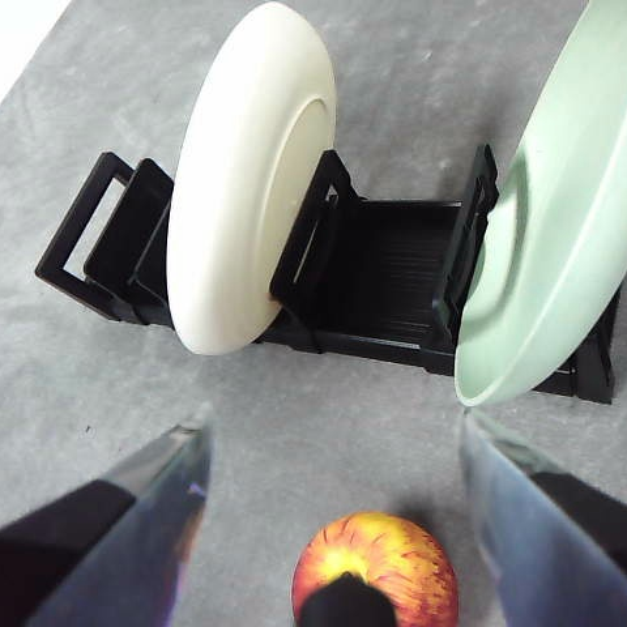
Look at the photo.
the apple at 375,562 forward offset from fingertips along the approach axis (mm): 82
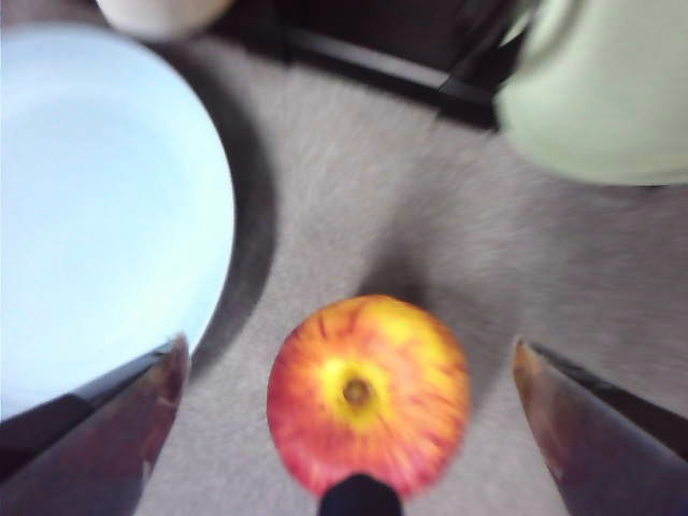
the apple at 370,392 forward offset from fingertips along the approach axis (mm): 12
